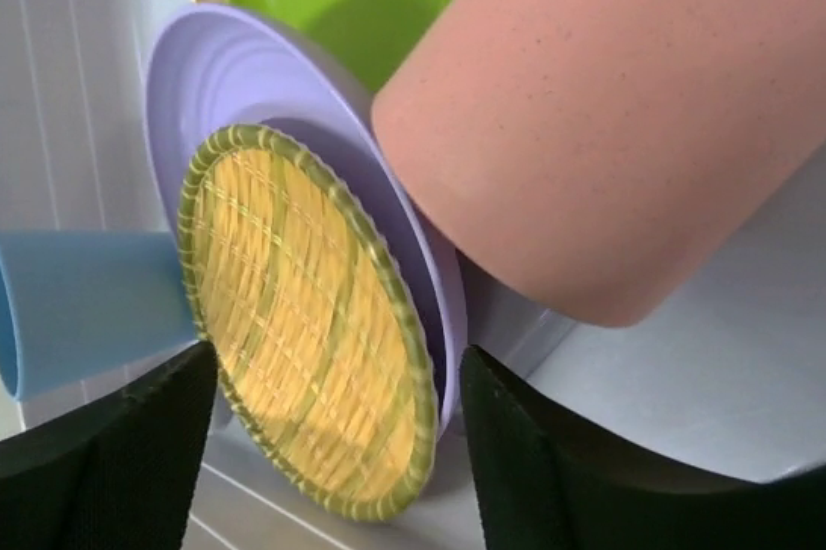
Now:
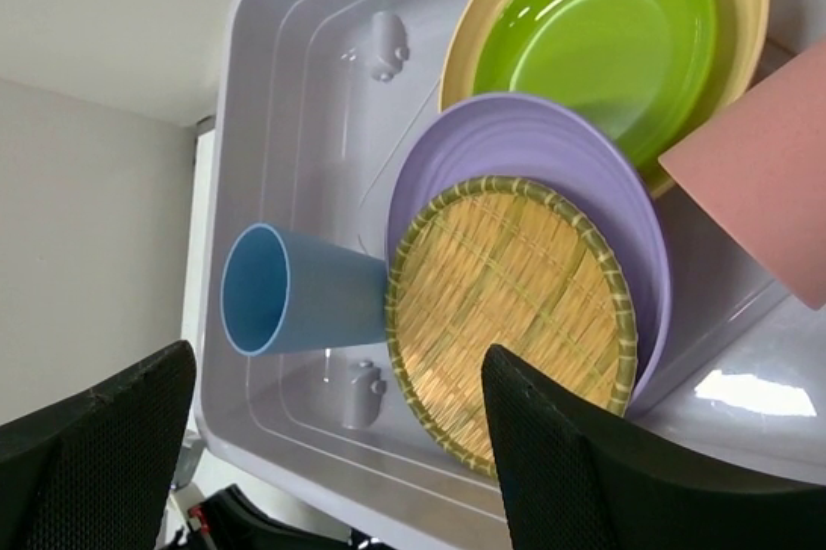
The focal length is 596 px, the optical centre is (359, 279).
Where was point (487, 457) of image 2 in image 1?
[316, 480]
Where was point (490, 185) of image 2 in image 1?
[238, 138]
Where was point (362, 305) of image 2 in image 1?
[154, 307]
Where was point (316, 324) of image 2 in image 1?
[83, 350]
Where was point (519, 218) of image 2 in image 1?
[284, 182]
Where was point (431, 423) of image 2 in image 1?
[260, 435]
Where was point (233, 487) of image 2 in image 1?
hidden
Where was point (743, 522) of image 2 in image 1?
on the gripper
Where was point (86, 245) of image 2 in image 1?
out of view
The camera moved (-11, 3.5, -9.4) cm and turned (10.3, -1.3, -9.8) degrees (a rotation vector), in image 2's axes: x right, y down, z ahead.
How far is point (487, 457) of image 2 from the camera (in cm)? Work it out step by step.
Match in image 1: (316, 480)
Lens distortion: small
With the camera's turn undone = (316, 480) rotated by (-10.3, 1.3, 9.8) degrees = (281, 597)
Parallax in x = 281 - 487 = -206 px
Pixels from centre = 281 - 359 = -78 px
Depth = (focal length * move right - pixels from centre * move ahead) / parallax = (596 * (-11) - (-78) * (-9.4)) / (-206) = (-6556 - 733.2) / (-206) = -7289.2 / (-206) = 35.4 cm
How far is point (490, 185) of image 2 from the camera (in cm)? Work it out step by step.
Match in image 1: (238, 138)
Lens distortion: small
With the camera's turn undone = (238, 138) rotated by (-10.3, 1.3, 9.8) degrees = (271, 231)
Parallax in x = 271 - 490 = -219 px
Pixels from centre = 271 - 359 = -88 px
Depth = (focal length * move right - pixels from centre * move ahead) / parallax = (596 * (-11) - (-88) * (-9.4)) / (-219) = (-6556 - 827.2) / (-219) = -7383.2 / (-219) = 33.7 cm
